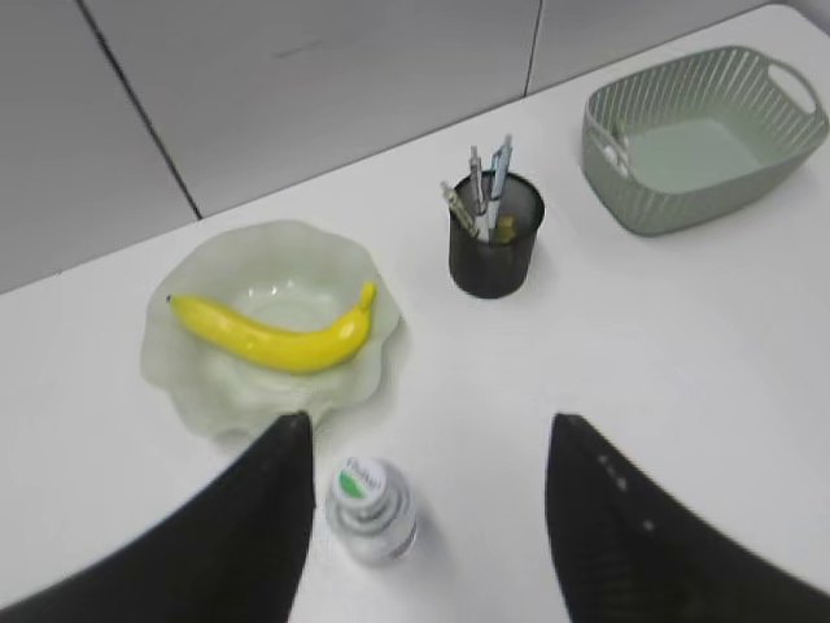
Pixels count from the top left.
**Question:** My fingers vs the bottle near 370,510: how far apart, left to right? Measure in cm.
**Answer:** 3.0 cm to the left.

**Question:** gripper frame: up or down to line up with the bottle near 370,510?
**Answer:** Down.

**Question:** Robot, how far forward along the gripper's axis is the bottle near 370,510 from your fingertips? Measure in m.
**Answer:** About 0.199 m.

